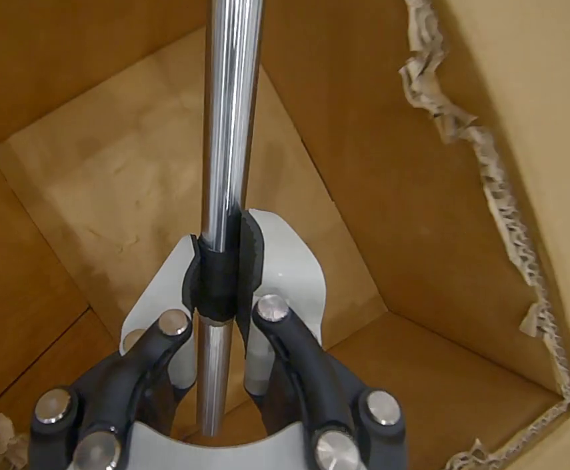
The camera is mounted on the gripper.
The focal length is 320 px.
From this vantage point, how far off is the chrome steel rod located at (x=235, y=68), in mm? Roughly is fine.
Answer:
About 94 millimeters
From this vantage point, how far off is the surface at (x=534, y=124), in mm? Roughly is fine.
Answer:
About 143 millimeters
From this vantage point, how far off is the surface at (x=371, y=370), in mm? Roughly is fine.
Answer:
About 265 millimeters
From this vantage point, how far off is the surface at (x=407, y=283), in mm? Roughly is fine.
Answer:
About 258 millimeters
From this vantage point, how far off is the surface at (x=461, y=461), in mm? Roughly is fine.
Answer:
About 172 millimeters
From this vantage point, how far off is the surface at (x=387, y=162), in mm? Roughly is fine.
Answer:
About 196 millimeters
